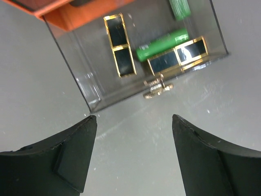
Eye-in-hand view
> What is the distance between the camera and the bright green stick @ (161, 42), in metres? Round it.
0.20 metres.
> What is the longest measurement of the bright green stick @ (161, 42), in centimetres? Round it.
7 centimetres.
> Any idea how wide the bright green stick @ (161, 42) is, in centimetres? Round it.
2 centimetres.
